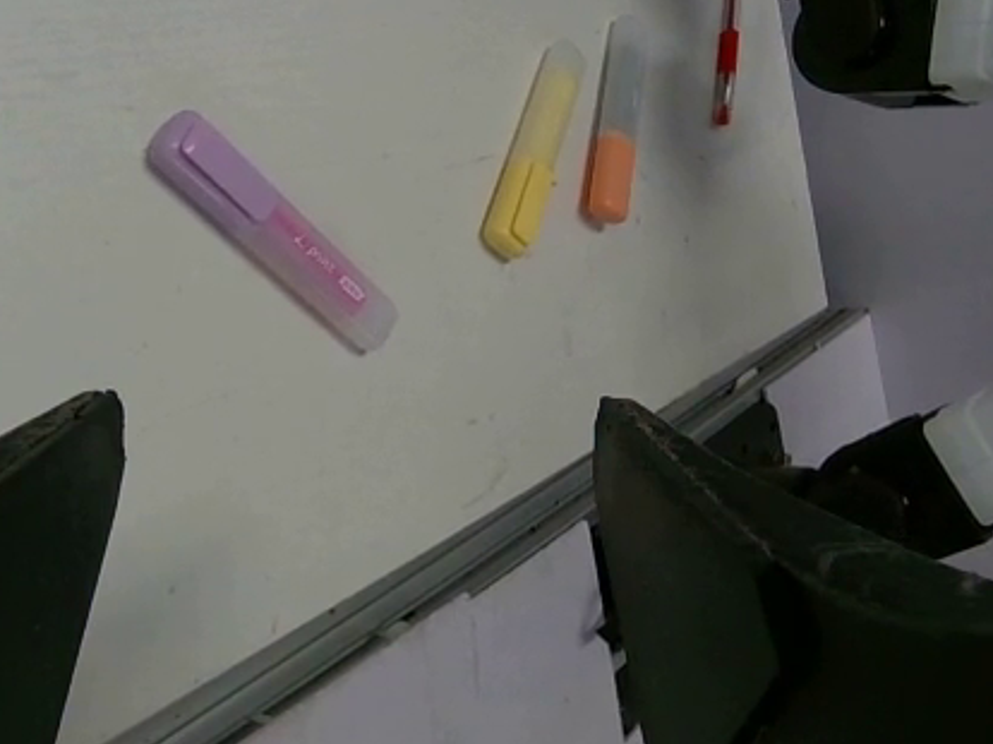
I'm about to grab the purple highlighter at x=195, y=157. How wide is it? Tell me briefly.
2.2 cm, roughly.
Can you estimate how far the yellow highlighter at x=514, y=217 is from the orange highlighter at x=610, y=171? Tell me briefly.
About 8.1 cm, straight-line.
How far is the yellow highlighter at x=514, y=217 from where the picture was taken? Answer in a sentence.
The camera is 42.8 cm from the yellow highlighter at x=514, y=217.
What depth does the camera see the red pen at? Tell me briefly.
Around 59.0 cm.
